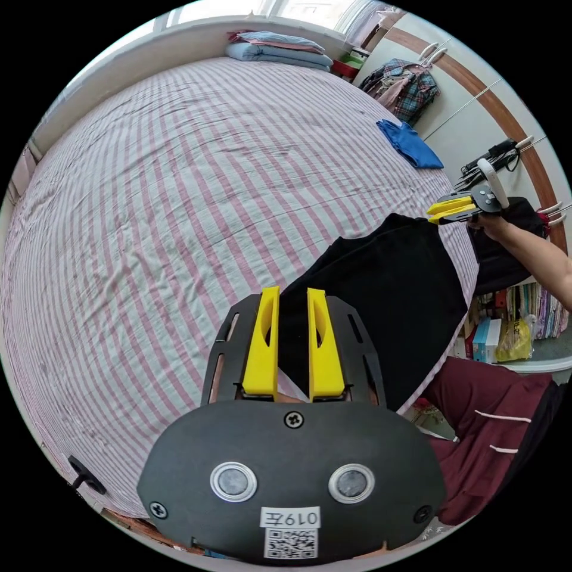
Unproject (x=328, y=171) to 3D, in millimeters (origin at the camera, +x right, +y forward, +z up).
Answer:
(78, 279, 233)

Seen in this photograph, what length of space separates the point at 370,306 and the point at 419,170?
566 mm

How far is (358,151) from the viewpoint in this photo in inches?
12.62

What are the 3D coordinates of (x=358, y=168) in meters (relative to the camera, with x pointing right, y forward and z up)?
(0.159, 0.305, 0.277)

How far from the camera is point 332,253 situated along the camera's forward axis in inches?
9.04

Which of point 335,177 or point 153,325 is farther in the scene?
point 335,177

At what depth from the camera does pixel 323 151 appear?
11.32 inches

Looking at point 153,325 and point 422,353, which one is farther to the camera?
point 422,353

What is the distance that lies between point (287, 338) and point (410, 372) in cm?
25.5

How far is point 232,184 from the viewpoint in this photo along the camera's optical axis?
0.229 m

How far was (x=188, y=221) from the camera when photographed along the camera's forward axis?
0.692 feet

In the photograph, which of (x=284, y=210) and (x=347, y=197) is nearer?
(x=284, y=210)

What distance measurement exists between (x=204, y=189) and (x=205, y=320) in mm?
202

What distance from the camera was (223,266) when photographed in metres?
0.215

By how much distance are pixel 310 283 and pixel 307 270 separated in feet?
0.068

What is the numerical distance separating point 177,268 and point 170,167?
205 millimetres

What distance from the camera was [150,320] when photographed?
0.602 ft

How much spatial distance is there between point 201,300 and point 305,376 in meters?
0.171

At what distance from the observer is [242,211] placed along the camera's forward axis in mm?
227

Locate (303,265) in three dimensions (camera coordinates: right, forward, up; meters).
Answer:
(0.021, 0.236, 0.034)

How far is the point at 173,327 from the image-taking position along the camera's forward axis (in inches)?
7.51
